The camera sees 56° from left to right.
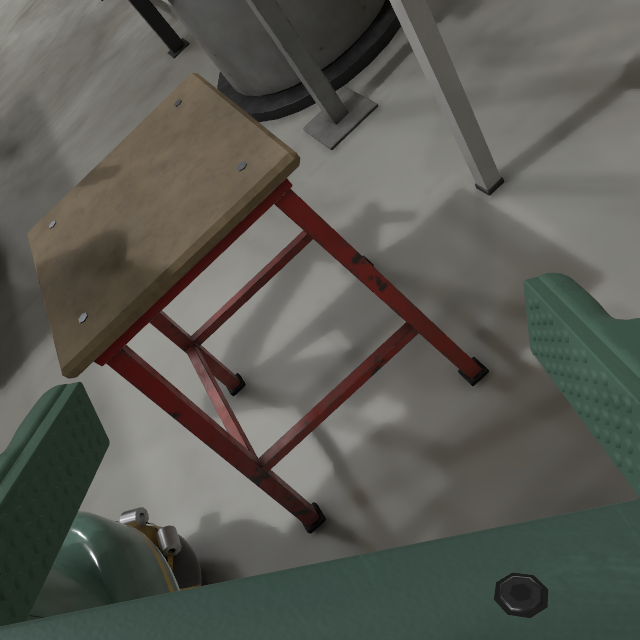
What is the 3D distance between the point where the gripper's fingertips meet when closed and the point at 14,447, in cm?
6.8

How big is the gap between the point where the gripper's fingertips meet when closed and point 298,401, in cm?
86.1

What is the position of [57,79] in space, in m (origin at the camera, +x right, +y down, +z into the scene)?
(-1.155, -1.058, 2.658)

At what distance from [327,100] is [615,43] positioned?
1.825ft

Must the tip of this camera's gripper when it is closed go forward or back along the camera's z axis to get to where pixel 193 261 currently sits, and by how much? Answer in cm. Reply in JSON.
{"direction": "forward", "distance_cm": 40.4}

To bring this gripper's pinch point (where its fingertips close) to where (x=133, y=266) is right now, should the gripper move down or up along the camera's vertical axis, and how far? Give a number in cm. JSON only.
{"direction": "up", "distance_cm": 6.3}

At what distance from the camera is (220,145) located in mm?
619

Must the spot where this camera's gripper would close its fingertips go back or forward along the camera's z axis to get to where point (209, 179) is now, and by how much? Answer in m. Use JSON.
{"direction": "forward", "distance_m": 0.443}

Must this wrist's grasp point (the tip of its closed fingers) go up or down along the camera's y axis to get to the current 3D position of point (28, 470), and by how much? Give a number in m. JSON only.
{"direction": "down", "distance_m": 0.019}

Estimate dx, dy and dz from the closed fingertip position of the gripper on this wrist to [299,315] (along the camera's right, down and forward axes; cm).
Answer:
(-3.4, -2.0, 95.4)

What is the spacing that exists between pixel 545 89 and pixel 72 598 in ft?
3.461

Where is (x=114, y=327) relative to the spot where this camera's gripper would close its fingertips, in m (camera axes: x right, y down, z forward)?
(-0.186, -0.004, 0.405)

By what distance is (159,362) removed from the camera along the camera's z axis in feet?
4.108

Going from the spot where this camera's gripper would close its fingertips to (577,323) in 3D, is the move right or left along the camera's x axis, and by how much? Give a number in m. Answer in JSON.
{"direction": "right", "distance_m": 0.055}

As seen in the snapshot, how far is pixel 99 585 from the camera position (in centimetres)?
66.8

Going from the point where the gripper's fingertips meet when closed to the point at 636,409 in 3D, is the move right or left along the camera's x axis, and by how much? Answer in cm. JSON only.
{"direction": "right", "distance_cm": 5.4}

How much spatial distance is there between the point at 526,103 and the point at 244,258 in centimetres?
62.2

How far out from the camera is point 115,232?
642mm

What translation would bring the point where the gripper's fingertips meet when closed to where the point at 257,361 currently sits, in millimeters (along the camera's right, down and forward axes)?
(-110, 64, 950)

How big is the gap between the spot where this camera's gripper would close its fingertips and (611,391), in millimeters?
72
